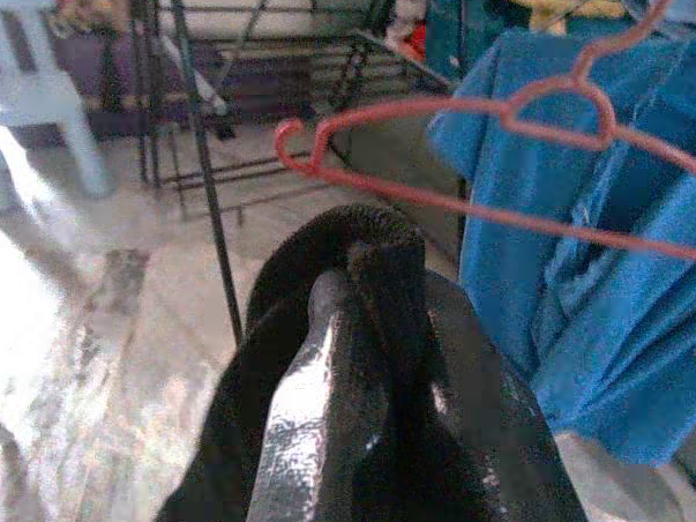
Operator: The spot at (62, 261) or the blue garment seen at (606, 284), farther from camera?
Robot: spot at (62, 261)
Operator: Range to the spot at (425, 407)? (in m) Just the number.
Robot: 0.062
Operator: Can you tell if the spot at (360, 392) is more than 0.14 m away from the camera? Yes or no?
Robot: no
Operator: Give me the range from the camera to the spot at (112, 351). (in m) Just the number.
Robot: 1.013
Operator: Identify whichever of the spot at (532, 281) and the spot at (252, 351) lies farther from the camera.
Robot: spot at (532, 281)
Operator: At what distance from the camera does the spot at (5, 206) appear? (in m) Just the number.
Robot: 1.325
